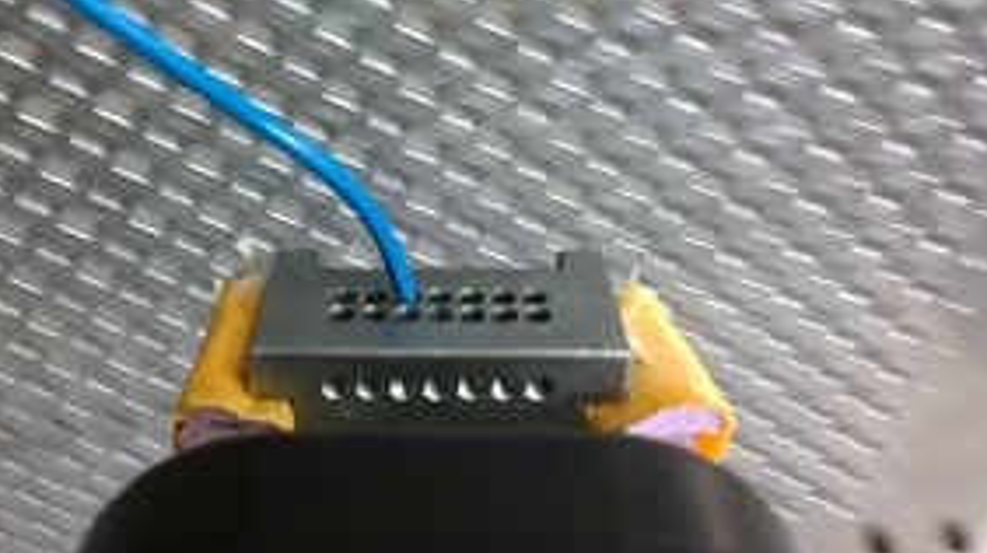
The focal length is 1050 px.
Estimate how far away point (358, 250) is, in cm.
31.4
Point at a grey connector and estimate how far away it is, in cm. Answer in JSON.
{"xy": [439, 334], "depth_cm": 11.3}
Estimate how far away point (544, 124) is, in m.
0.286
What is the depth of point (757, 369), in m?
0.355
